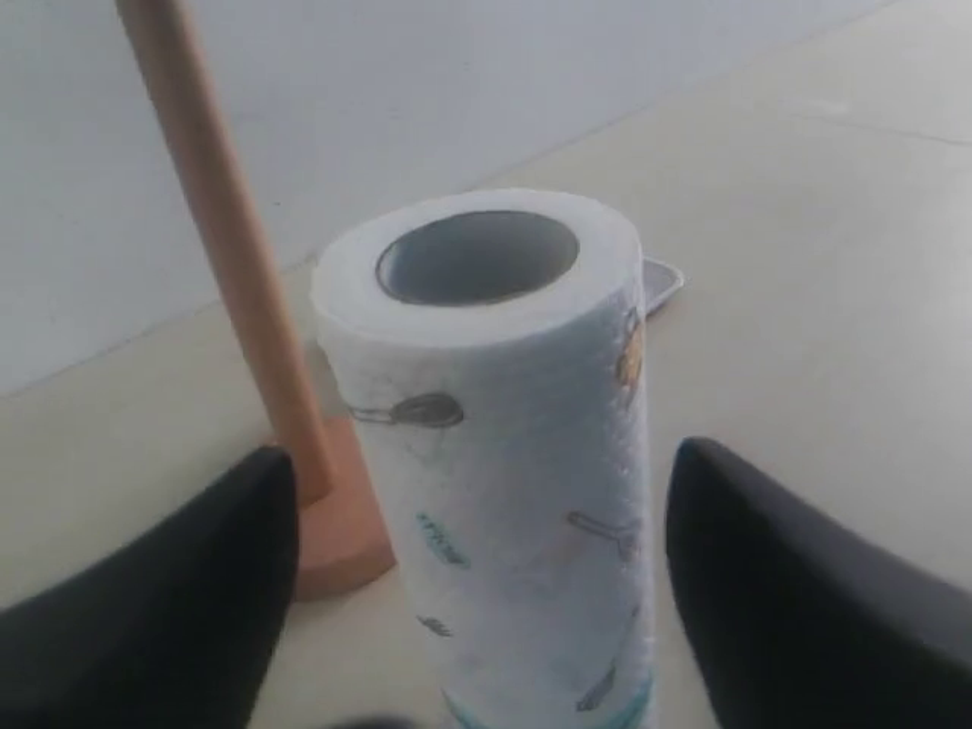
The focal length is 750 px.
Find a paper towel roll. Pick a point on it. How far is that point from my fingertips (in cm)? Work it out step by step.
Where the fingertips would meet: pixel (493, 529), depth ~ 12.0 cm
Paper towel roll: pixel (480, 315), depth ~ 16.2 cm
Ahead = object depth - fingertip depth = 16.2 - 12.0 = 4.2 cm
Right of the fingertips ~ -0.2 cm
Down from the fingertips ~ -3.5 cm
Straight-line distance = sqrt(ahead**2 + right**2 + down**2) = sqrt(4.2**2 + (-0.2)**2 + (-3.5)**2) = 5.5 cm
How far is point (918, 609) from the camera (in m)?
0.070
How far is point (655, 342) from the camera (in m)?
0.554
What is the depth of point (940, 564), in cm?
37.0
